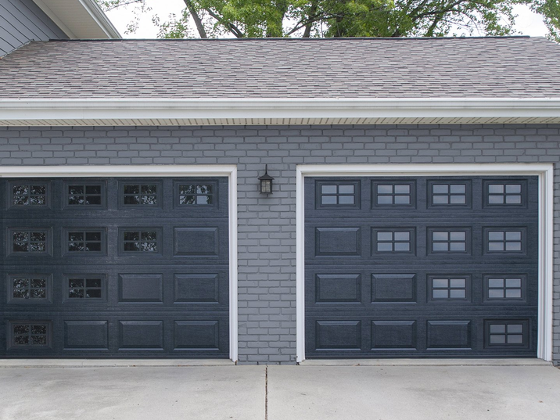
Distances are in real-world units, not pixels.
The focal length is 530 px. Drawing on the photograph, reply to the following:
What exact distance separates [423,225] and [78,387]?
3.96 m

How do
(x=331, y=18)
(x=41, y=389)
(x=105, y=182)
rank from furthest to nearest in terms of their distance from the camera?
(x=331, y=18), (x=105, y=182), (x=41, y=389)

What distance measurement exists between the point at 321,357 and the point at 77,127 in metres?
3.70

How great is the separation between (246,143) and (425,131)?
76.7 inches

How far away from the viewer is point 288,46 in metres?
7.84

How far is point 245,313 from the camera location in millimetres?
5762

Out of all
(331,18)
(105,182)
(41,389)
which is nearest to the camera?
(41,389)

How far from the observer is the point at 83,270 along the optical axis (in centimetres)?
593

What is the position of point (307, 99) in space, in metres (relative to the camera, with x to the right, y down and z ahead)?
(0.28, -1.10, 5.32)

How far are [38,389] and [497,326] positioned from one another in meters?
4.84

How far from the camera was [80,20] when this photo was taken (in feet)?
30.3

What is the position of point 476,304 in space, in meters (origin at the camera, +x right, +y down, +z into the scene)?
(2.20, 1.06, 5.96)

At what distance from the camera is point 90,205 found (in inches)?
234

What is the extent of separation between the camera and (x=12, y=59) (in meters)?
7.00

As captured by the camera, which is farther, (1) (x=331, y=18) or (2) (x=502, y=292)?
(1) (x=331, y=18)

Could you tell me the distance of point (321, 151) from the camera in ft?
19.0

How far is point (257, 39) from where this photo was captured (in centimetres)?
823

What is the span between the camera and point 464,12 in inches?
709

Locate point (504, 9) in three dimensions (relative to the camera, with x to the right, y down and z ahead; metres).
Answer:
(7.58, -6.77, 18.02)

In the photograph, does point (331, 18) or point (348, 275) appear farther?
point (331, 18)

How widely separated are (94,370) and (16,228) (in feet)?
5.98

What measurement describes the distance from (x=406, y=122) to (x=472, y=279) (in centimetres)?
192

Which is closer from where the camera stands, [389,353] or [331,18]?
[389,353]
